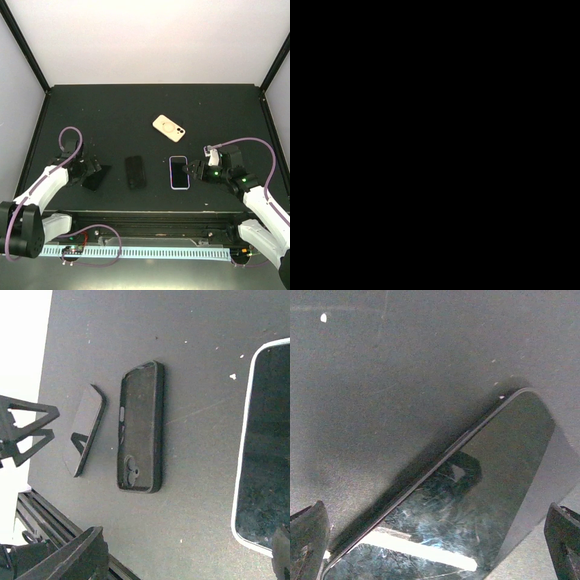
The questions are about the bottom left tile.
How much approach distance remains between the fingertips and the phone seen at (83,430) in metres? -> 0.331 m.
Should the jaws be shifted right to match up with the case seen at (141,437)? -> No.
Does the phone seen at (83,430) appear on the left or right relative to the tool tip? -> Left.
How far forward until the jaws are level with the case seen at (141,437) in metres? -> 0.222 m.
